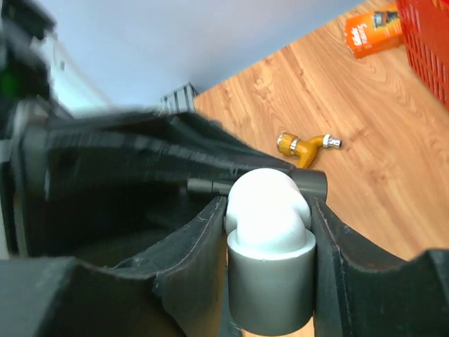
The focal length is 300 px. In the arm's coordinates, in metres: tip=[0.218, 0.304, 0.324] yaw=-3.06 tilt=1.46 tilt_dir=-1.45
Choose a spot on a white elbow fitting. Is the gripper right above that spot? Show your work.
White elbow fitting: pixel (266, 217)
Going straight down, the gripper lands at: (256, 203)
Gap right in the image ≈ 0.016 m
Gap up in the image ≈ -0.021 m
Image right, in the arm's axes = (cos(yaw), sin(yaw)) = (cos(-3.06), sin(-3.06)) = (-0.997, -0.082)
Image up, in the arm's axes = (-sin(yaw), cos(yaw)) = (0.082, -0.997)
Move = gap right · image right + gap up · image up = 0.016 · (-0.997, -0.082) + (-0.021) · (0.082, -0.997) = (-0.018, 0.020) m
New position = tip + move = (0.218, 0.304) + (-0.018, 0.020) = (0.200, 0.324) m
Distance to move = √((-0.018)² + 0.020²) = 0.027 m
Lined up (within 0.02 m)? 0.027 ≥ 0.02, so no
